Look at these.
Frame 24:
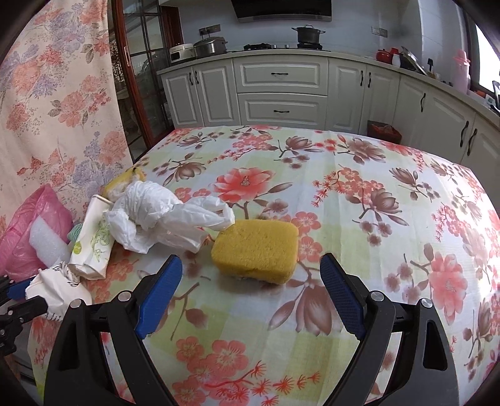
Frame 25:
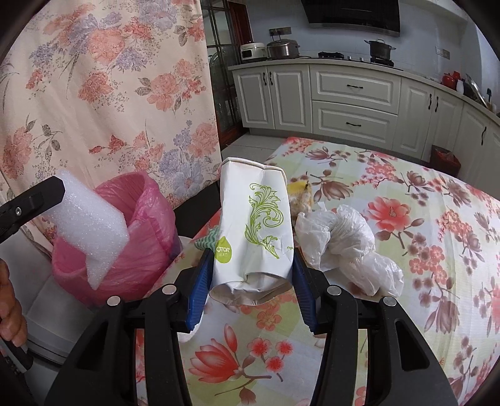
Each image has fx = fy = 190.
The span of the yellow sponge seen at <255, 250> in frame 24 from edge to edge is 7 cm.
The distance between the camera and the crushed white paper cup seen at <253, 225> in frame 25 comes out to 11 cm.
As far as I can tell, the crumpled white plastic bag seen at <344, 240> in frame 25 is 17 cm from the camera.
